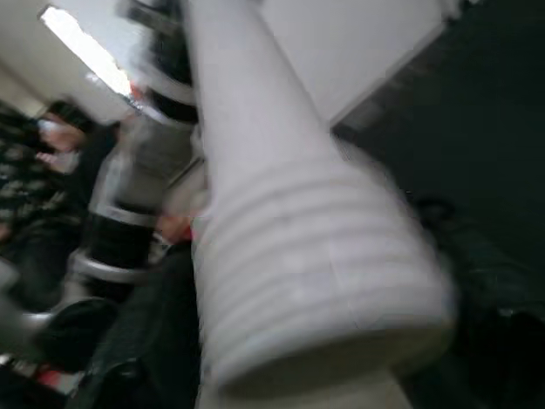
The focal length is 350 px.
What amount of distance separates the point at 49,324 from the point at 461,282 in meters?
0.306

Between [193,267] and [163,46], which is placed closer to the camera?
[193,267]

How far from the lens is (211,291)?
0.065 m

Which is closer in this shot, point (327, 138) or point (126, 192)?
point (327, 138)

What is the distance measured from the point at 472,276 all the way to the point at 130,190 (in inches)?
11.05

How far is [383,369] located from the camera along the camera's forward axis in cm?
6.8

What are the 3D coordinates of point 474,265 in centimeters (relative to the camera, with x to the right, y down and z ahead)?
(3.7, 1.1, 6.4)

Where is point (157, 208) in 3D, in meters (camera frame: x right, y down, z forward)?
(-0.101, 0.004, 0.312)

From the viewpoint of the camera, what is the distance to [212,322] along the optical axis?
63mm

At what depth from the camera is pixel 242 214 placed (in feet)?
0.207

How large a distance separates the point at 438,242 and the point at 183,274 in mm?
52

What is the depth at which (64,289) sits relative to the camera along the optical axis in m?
0.291

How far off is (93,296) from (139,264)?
41 millimetres

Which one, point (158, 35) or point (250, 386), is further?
point (158, 35)

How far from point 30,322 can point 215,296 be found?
0.939 feet

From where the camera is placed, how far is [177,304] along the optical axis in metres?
0.068

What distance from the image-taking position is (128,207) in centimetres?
30.1

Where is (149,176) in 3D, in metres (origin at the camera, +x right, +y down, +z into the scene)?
(-0.102, -0.023, 0.295)

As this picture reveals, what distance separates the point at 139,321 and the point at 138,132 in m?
0.236

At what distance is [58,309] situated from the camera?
10.98 inches

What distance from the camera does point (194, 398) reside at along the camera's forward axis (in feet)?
0.223
